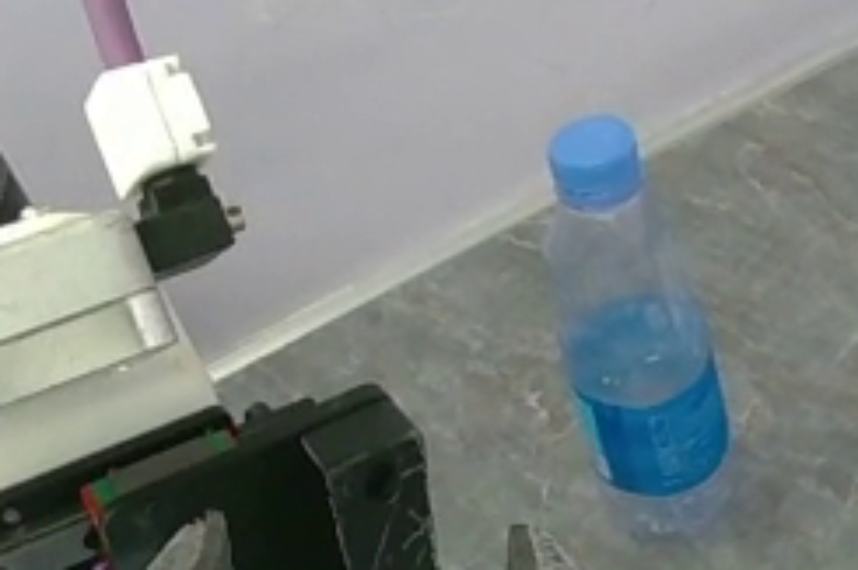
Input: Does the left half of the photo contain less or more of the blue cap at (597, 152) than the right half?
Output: less
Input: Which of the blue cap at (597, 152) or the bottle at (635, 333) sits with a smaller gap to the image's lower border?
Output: the bottle
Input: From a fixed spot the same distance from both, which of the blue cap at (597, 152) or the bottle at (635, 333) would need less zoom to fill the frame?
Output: the bottle
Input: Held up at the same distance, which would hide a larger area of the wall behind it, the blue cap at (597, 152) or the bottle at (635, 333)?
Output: the bottle
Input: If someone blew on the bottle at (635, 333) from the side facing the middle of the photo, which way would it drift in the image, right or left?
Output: right
